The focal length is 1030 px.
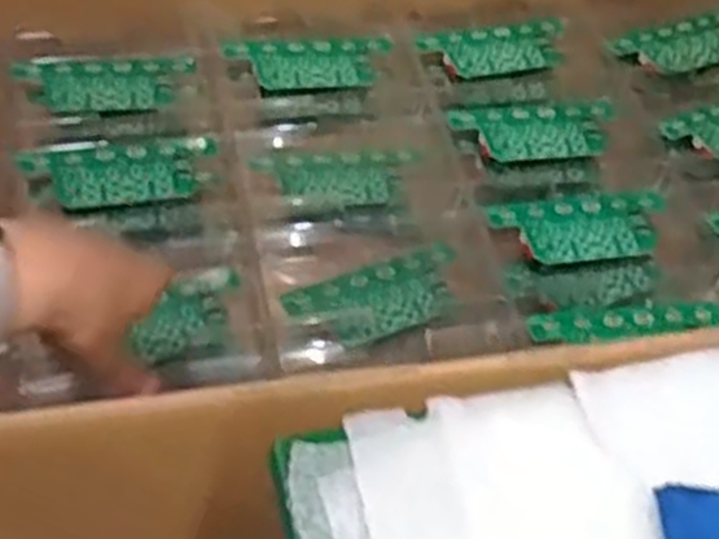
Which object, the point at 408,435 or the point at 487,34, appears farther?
the point at 487,34

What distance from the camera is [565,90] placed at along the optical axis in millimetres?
858

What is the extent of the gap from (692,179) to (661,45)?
0.135m

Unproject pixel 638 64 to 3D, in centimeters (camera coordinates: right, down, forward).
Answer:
(23.1, -17.1, 85.3)

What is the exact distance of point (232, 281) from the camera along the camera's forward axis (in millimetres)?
708

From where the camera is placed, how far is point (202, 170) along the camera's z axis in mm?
746

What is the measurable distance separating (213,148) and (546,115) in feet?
0.852

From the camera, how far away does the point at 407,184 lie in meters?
0.777

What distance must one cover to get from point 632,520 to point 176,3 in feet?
2.244

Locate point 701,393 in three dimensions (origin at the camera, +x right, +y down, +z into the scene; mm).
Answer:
(129, 47, 389)

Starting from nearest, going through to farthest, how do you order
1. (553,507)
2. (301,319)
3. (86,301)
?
(553,507) < (86,301) < (301,319)

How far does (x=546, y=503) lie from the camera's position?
354 mm

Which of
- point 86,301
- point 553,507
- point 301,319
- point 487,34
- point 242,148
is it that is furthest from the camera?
point 487,34

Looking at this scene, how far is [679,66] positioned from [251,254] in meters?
0.400

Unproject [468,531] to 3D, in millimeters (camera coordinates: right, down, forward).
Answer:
(37, 88, 346)

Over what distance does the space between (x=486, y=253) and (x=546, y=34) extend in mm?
231

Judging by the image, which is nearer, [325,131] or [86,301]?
[86,301]

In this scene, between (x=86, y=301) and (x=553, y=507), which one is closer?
(x=553, y=507)

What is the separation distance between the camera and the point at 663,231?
768 mm

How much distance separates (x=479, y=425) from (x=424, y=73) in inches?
20.16

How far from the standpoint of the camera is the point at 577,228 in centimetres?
72.6

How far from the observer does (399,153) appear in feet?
2.607

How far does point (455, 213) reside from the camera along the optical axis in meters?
0.754
